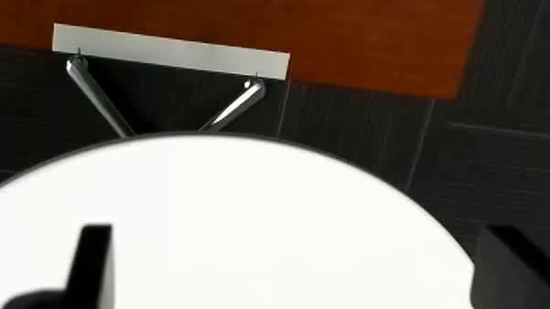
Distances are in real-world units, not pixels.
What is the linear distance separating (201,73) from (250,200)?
0.720 metres

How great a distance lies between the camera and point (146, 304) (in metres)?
0.553

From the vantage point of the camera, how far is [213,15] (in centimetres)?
118.6

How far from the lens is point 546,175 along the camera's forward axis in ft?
4.993

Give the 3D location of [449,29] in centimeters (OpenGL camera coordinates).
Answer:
(31.0, 22.6, -129.6)

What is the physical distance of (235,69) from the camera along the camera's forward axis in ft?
4.035

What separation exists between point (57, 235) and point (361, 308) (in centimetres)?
27.1

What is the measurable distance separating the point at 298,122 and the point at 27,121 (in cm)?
52.2

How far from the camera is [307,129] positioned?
1357 mm

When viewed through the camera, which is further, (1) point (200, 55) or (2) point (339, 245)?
(1) point (200, 55)

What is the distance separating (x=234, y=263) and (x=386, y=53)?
81.4cm

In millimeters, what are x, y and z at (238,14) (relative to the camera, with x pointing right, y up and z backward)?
(-66, 247, -1195)

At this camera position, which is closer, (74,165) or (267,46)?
(74,165)

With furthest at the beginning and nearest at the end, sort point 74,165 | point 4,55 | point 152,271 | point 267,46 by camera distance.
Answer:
point 267,46 > point 4,55 > point 152,271 > point 74,165

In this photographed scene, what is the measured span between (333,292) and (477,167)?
96.4 cm

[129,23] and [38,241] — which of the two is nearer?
[38,241]

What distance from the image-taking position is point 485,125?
4.743 feet

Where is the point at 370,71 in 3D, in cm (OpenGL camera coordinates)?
(17.2, 15.3, -129.6)

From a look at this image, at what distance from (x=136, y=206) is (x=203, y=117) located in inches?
29.58

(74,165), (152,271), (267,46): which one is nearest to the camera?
(74,165)

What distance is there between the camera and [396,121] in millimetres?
1395

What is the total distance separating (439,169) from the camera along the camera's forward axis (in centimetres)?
146.1

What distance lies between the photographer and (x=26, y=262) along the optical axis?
0.510 metres
